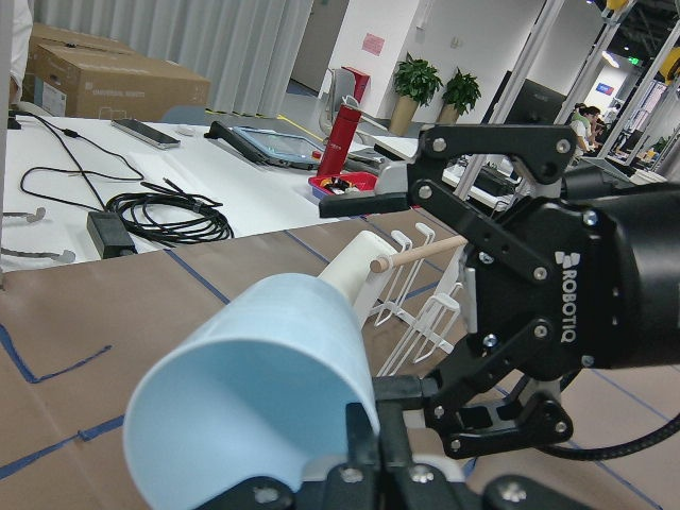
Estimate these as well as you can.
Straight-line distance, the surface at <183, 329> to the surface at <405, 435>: 47.4 cm.
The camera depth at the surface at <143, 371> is 49.2 cm.
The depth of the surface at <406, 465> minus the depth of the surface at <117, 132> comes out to -108.4 cm.
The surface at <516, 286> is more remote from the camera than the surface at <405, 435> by 7.4 cm.
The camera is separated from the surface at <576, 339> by 21.3 cm.
